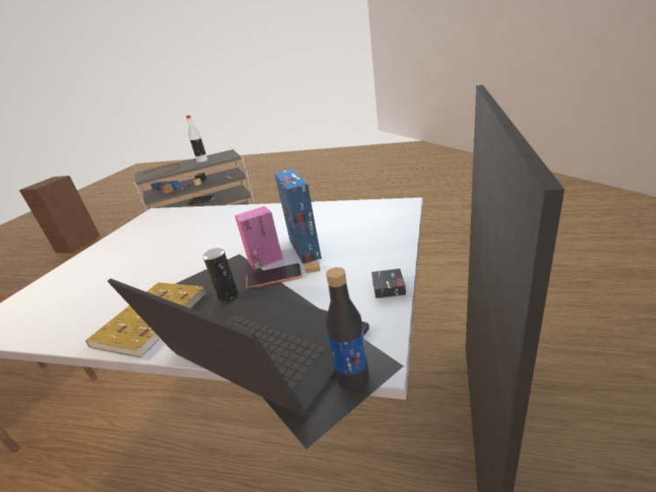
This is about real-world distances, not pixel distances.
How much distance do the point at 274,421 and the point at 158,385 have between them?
651mm

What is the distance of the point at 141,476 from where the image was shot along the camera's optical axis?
1372 millimetres

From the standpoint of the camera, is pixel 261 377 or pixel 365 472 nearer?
pixel 261 377

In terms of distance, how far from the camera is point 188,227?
1.44 m

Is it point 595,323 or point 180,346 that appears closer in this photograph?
point 180,346

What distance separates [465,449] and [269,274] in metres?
0.93

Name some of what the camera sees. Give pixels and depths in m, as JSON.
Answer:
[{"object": "can", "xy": [220, 274], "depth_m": 0.911}, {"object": "box", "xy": [388, 283], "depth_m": 0.869}, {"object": "laptop", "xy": [241, 349], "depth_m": 0.533}]

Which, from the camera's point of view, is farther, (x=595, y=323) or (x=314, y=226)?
(x=595, y=323)

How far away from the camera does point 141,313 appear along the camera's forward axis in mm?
705

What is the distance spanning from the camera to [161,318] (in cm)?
65.1

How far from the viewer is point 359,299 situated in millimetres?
877

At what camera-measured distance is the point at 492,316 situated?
0.81 metres

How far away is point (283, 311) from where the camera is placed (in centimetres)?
86.0

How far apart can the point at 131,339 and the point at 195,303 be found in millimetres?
169

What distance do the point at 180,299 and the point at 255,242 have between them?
245mm

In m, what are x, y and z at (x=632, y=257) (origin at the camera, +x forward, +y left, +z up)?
(2.053, -1.732, -0.069)

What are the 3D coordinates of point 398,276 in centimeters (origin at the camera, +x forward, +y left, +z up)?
(88.9, -17.0, -7.4)

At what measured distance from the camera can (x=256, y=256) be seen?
1.06m
